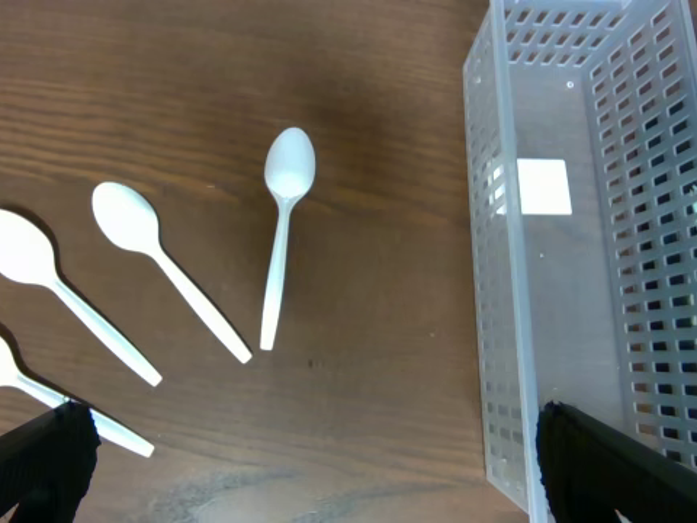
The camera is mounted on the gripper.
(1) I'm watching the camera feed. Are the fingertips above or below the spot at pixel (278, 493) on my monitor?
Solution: above
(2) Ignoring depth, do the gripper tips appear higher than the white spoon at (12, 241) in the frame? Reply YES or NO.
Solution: NO
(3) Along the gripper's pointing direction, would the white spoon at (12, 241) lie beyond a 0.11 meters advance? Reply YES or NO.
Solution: YES
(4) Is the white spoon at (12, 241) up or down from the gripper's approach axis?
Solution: down
